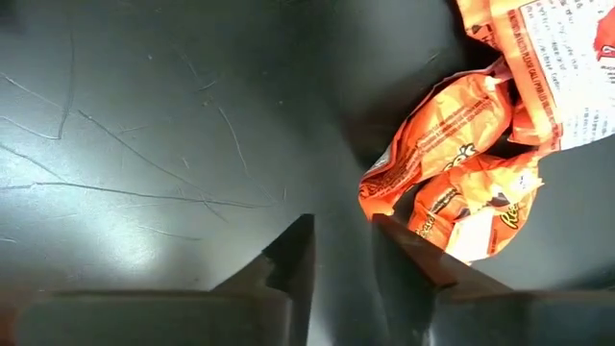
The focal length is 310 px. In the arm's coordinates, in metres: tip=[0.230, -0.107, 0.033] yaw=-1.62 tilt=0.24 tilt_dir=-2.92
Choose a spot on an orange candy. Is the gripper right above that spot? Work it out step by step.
Orange candy: at (452, 183)
Going straight down, the gripper lands at: (330, 171)
Gap right in the picture ≈ 0.051 m
Gap up in the picture ≈ 0.001 m
Picture right, in the arm's axes = (cos(yaw), sin(yaw)) = (cos(-1.62), sin(-1.62)) = (-0.049, -0.999)
Picture up, in the arm's axes = (-sin(yaw), cos(yaw)) = (0.999, -0.049)
Move = gap right × picture right + gap up × picture up = 0.051 × (-0.049, -0.999) + 0.001 × (0.999, -0.049) = (-0.001, -0.051) m
Target = tip + move = (0.230, -0.107) + (-0.001, -0.051) = (0.229, -0.158) m
Distance to move = √((-0.001)² + (-0.051)²) = 0.051 m
Lined up (within 0.02 m)? 0.051 ≥ 0.02, so no
